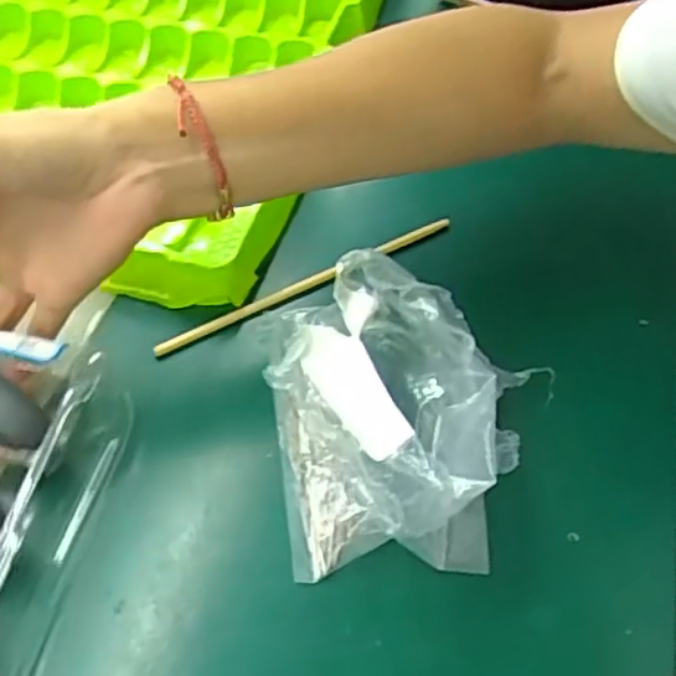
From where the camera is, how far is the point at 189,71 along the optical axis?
0.568m

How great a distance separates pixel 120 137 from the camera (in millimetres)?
322

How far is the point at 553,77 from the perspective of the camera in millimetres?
384

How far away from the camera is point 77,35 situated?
0.590 m

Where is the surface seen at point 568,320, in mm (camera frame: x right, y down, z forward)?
(129, -10, 447)

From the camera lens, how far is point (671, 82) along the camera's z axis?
0.326 meters

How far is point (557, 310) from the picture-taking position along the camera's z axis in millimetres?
450

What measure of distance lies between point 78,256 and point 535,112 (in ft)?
0.751

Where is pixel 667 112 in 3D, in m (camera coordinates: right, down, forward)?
(0.138, -0.095, 0.337)

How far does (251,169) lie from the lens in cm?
35.0

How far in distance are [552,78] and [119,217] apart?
21.4 centimetres

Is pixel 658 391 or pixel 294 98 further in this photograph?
pixel 658 391

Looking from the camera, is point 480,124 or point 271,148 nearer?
point 271,148

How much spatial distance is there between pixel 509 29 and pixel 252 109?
14.1 centimetres

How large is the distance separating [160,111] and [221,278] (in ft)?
0.351

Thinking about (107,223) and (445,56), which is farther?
(445,56)

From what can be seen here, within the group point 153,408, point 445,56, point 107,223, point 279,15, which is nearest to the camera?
point 107,223

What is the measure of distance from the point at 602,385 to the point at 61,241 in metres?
0.278

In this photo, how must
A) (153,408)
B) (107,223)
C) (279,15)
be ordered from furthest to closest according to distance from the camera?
(279,15), (153,408), (107,223)

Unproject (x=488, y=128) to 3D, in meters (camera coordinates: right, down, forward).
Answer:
(0.073, -0.103, 0.392)

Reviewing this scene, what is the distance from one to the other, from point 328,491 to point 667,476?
0.162m

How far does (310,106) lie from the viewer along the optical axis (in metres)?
0.353

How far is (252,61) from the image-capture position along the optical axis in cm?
56.5
